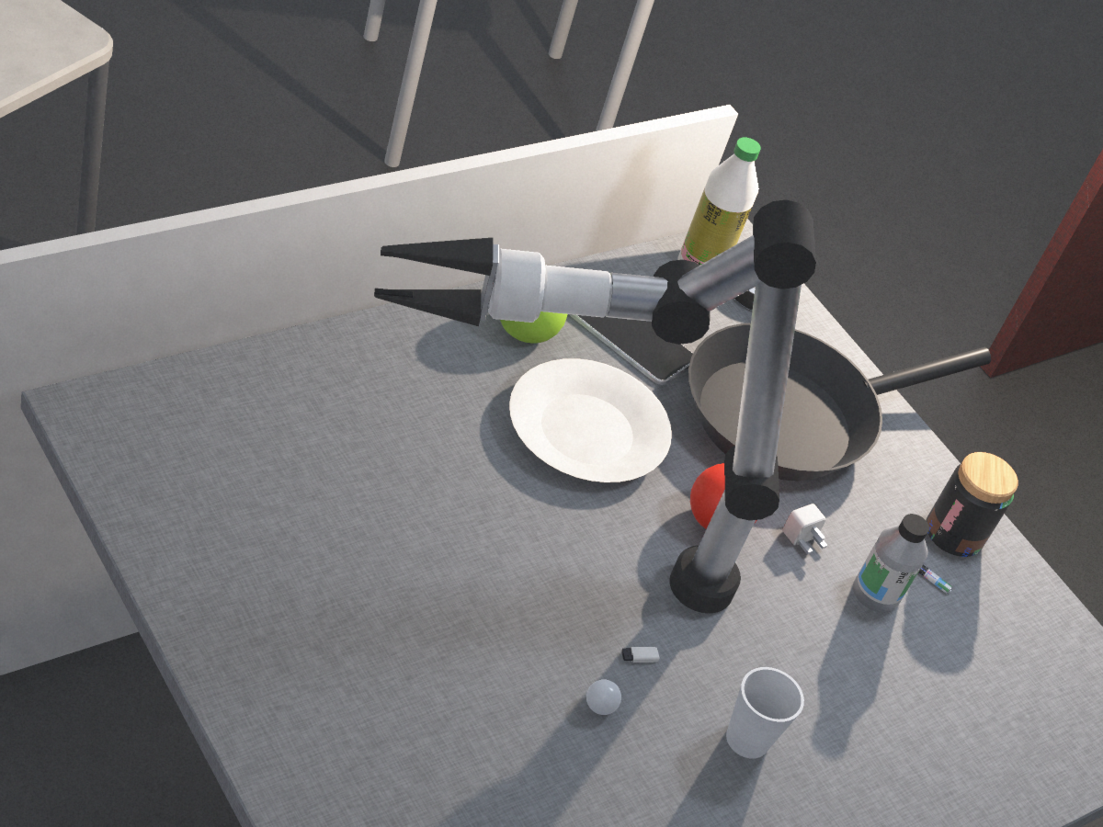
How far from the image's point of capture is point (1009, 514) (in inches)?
126.73

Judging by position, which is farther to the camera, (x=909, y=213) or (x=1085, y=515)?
(x=909, y=213)

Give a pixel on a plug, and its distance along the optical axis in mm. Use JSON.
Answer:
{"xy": [641, 654], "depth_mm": 1954}

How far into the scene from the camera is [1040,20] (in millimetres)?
4385

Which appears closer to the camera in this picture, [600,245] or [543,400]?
[543,400]

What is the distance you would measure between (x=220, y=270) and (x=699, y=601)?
675mm

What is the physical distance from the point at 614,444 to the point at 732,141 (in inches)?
68.15

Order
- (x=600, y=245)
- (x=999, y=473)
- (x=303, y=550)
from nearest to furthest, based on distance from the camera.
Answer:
(x=303, y=550) < (x=999, y=473) < (x=600, y=245)

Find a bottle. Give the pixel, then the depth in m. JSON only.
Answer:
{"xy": [723, 205], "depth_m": 2.316}

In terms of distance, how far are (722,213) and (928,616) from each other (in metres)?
0.563

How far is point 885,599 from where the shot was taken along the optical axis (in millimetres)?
2070

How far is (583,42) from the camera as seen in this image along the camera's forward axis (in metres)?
3.882

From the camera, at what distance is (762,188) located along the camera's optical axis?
12.089 feet

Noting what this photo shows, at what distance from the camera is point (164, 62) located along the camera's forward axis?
351.3 centimetres

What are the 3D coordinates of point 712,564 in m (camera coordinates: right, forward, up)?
(0.170, 1.987, -0.159)

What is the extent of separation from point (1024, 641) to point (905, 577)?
17.6 centimetres

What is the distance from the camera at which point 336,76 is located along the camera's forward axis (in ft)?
11.838

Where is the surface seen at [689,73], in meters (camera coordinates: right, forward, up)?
(0.286, 3.898, 0.704)

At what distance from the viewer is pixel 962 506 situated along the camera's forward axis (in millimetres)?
2119
